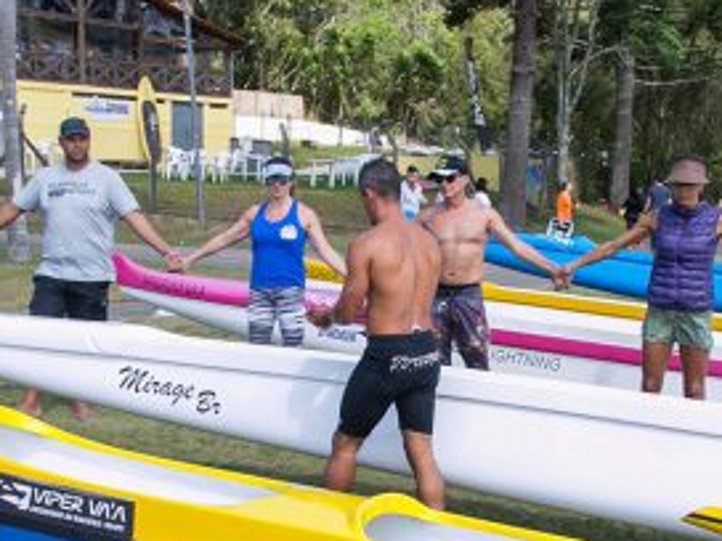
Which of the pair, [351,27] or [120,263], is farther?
[351,27]

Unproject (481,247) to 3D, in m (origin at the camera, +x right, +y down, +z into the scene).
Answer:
(0.68, -0.13, 6.15)

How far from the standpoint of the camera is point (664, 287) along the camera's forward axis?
5863 mm

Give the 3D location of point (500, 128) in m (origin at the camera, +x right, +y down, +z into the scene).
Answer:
(5.14, -5.22, 40.18)

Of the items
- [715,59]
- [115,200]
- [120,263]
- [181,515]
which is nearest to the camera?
[181,515]

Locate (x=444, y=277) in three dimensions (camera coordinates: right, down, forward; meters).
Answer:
(0.47, 0.04, 6.07)

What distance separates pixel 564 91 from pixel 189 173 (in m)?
9.53

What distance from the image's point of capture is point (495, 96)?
4058 cm

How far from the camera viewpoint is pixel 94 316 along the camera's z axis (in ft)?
21.0

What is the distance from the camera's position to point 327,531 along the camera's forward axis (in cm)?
273

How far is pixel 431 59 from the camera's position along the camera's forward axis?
135 ft

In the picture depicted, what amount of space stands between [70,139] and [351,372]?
7.61 ft

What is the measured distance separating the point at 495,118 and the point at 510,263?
33.3m

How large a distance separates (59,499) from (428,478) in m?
1.79

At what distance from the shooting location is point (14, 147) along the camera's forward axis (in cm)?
1490

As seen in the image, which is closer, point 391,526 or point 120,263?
point 391,526

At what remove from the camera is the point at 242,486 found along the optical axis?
10.7 feet

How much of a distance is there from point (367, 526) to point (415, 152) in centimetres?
3598

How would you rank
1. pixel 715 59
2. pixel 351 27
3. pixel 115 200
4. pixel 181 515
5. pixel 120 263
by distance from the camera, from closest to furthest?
1. pixel 181 515
2. pixel 115 200
3. pixel 120 263
4. pixel 715 59
5. pixel 351 27

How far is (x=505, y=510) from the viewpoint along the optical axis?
554cm

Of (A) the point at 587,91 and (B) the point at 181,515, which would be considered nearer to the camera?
(B) the point at 181,515

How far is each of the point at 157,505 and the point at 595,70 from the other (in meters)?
29.8

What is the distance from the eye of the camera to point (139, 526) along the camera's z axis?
9.55ft
